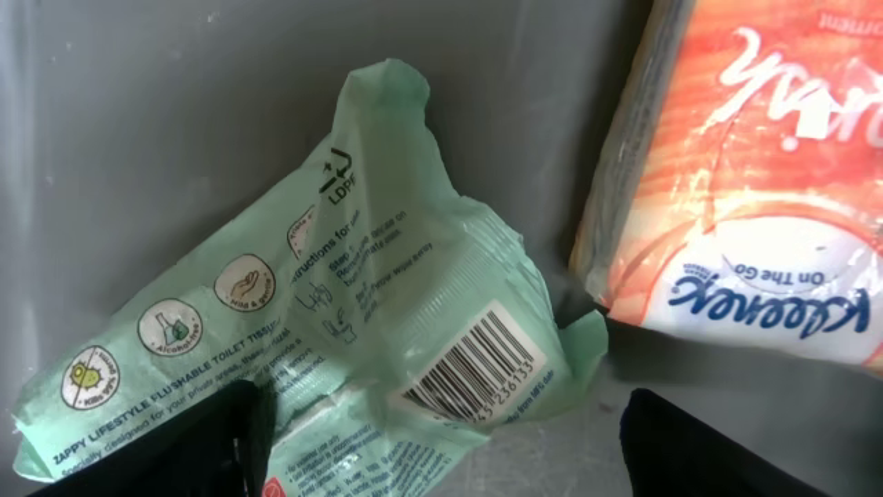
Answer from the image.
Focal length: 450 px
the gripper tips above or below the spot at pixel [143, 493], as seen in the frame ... Above.
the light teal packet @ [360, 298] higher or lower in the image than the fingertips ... Higher.
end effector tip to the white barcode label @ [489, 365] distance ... 18 mm.
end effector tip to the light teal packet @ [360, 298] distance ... 30 mm.
